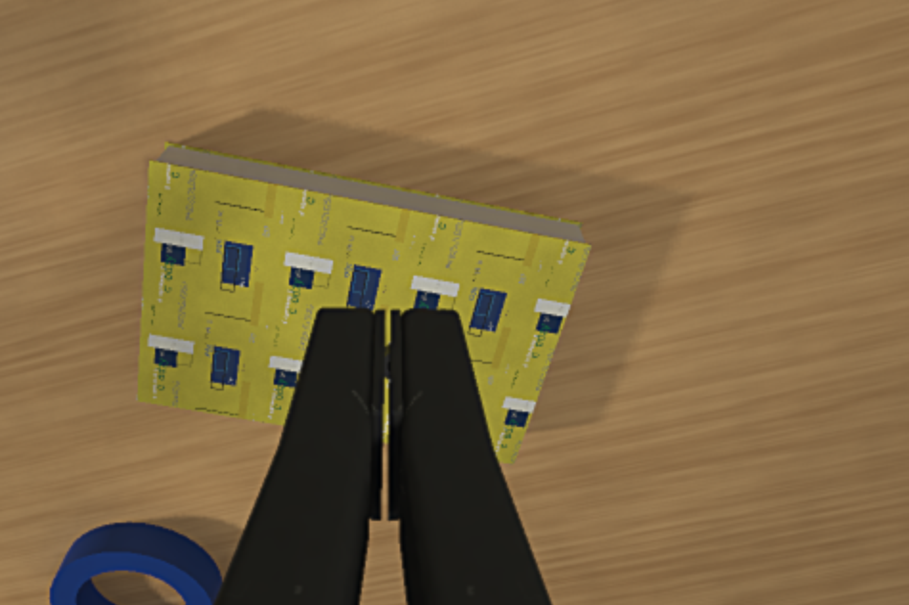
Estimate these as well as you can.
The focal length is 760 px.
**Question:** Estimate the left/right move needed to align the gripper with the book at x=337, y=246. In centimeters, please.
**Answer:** About 2.9 cm to the left, I think.

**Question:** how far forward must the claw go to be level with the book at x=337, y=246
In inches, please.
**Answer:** Approximately 9.4 in.

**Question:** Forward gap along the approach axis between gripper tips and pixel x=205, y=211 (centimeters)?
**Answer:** 24.2 cm from the fingertips.

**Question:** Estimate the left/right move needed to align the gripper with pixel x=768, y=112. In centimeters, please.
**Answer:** 18.5 cm to the right, roughly.

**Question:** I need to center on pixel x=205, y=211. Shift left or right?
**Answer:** Left, judging by the image.

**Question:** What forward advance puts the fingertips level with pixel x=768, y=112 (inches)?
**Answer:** Estimated 10.1 in.

